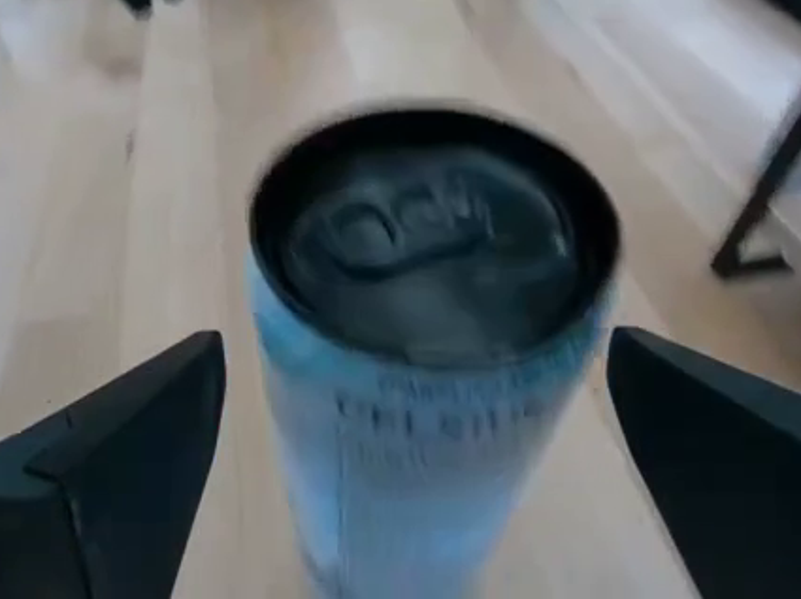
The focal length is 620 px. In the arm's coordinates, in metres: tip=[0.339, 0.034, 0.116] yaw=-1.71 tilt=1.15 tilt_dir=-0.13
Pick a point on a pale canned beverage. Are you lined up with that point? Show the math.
Pale canned beverage: at (434, 223)
Spot straight below the gripper: (409, 364)
Offset right in the image: about 0.003 m
Offset up in the image: about 0.003 m
Image right, in the arm's axes = (cos(yaw), sin(yaw)) = (cos(-1.71), sin(-1.71)) = (-0.139, -0.990)
Image up, in the arm's axes = (-sin(yaw), cos(yaw)) = (0.990, -0.139)
Move = offset right * image right + offset up * image up = 0.003 * (-0.139, -0.990) + 0.003 * (0.990, -0.139) = (0.003, -0.003) m
Goal = tip + move = (0.339, 0.034) + (0.003, -0.003) = (0.342, 0.031) m
Distance to move = sqrt(0.003^2 + (-0.003)^2) = 0.004 m
Lined up (within 0.02 m)? 0.004 < 0.02, so yes
